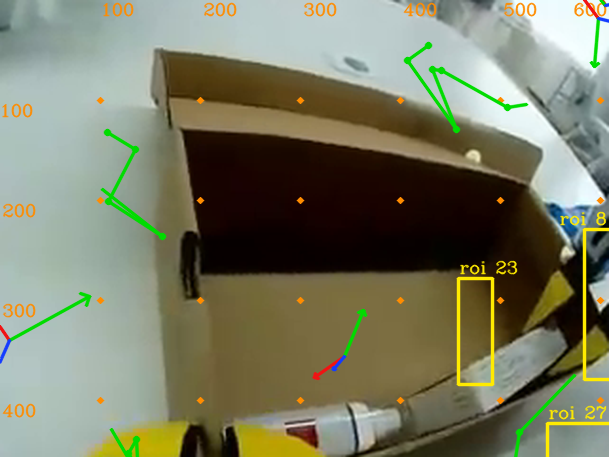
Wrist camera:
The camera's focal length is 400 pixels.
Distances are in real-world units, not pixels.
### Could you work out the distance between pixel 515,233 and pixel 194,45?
39.1 centimeters

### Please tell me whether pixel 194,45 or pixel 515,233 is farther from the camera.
pixel 194,45

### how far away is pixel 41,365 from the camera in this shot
16.2 centimeters

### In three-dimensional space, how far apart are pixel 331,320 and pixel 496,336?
16.5 centimeters

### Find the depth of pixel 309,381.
20.0 centimeters

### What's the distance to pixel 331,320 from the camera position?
23.1 centimeters

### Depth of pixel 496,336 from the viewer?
29.8 centimeters

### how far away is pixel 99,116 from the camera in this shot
29.1 centimeters

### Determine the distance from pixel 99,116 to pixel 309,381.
26.2 centimeters

